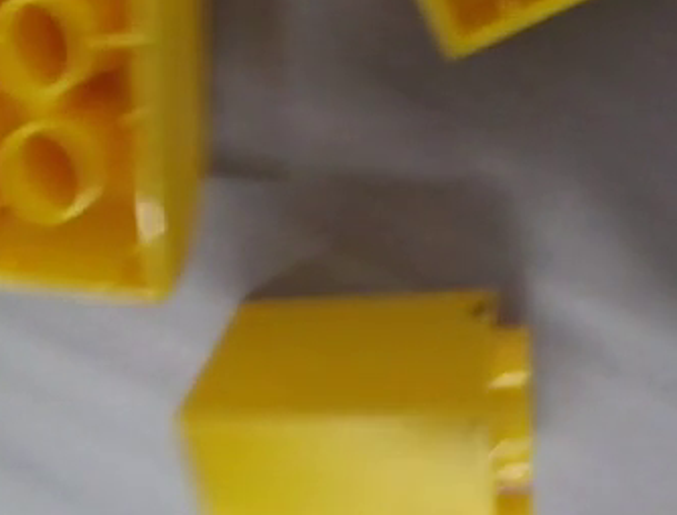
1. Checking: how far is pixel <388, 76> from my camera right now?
11.1 cm.
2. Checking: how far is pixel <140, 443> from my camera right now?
14.4 cm.
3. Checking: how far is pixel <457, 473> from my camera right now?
9.7 cm.
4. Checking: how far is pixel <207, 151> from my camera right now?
12.0 cm.
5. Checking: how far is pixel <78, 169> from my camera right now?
10.4 cm.
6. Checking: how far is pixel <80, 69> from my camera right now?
9.6 cm.
